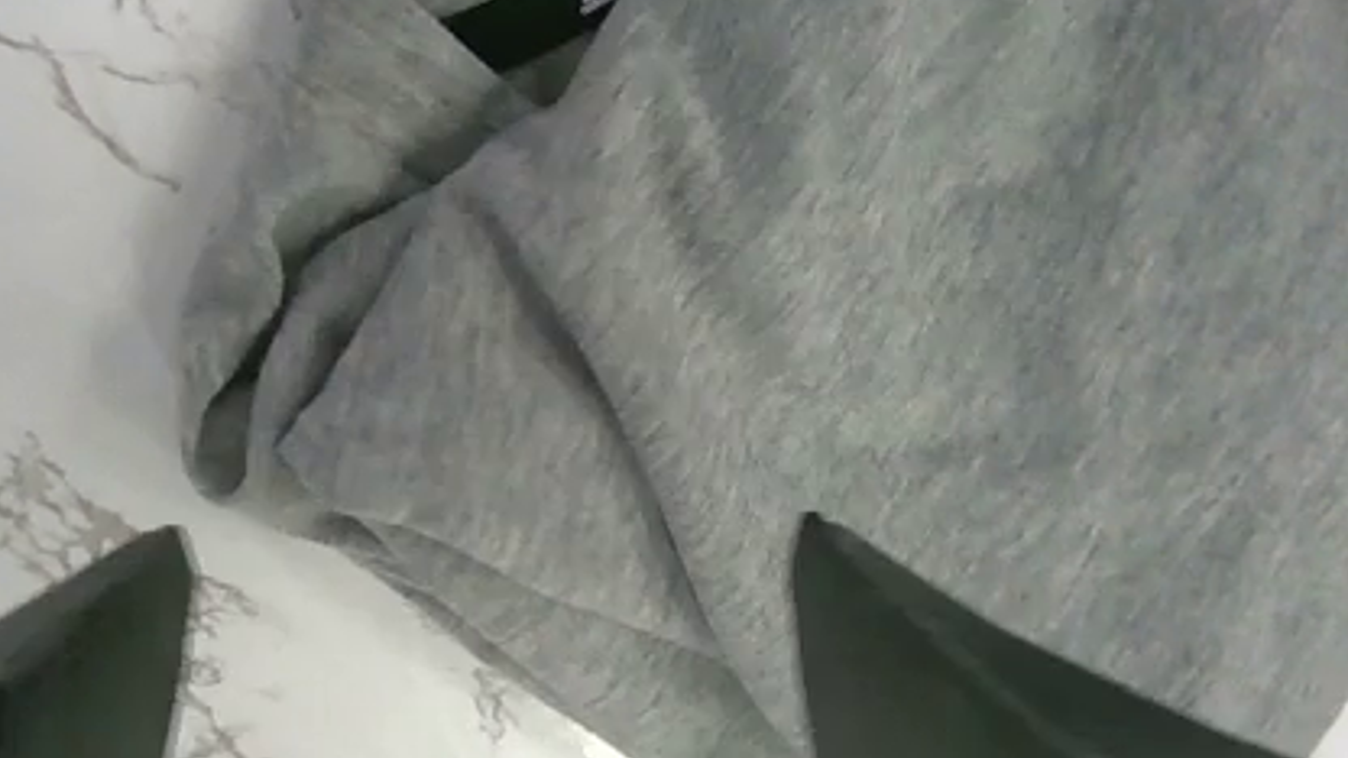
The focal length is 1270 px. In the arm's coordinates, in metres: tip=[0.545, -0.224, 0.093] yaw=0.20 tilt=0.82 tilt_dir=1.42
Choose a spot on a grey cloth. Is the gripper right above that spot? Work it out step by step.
Grey cloth: pixel (1022, 208)
Where the gripper would land: (391, 495)
Error right in the picture ≈ 0.112 m
Error up in the picture ≈ 0.043 m
Picture right, in the arm's axes = (cos(yaw), sin(yaw)) = (cos(0.20), sin(0.20)) = (0.980, 0.199)
Picture up, in the arm's axes = (-sin(yaw), cos(yaw)) = (-0.199, 0.980)
Move = error right · picture right + error up · picture up = 0.112 · (0.980, 0.199) + 0.043 · (-0.199, 0.980) = (0.101, 0.064) m
New position = tip + move = (0.545, -0.224) + (0.101, 0.064) = (0.646, -0.160) m
Length of the move = √(0.101² + 0.064²) = 0.120 m
Lined up (within 0.02 m)? 0.120 ≥ 0.02, so no
